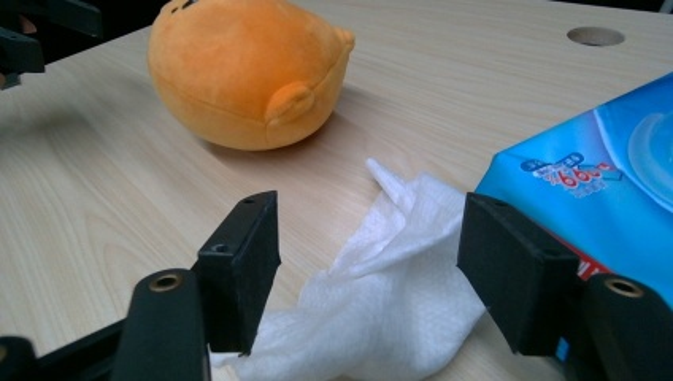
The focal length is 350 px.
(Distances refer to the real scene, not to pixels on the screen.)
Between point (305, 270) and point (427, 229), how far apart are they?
74 millimetres

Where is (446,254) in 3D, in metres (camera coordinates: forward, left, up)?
(0.154, -0.050, -0.028)

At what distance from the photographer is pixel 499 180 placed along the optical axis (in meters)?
0.15

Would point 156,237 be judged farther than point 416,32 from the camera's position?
No

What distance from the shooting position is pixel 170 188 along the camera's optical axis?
255 mm

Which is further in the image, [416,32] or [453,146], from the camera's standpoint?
[416,32]

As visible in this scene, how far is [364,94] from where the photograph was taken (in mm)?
317

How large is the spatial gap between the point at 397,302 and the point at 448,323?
0.03 m

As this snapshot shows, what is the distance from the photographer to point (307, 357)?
0.400 ft

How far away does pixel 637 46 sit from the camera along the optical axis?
320 mm

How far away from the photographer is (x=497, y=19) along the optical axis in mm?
399

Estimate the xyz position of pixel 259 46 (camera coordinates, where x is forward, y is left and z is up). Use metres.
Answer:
(0.208, 0.046, 0.088)

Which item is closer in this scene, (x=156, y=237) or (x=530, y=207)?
(x=530, y=207)

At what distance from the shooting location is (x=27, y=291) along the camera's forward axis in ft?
0.67

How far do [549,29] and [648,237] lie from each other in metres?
0.34

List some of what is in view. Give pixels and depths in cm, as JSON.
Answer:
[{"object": "wipe", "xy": [381, 310], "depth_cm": 13.8}, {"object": "blue pack", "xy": [589, 177], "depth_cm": 14.0}]

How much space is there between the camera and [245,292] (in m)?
0.07

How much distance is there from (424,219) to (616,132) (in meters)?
0.10
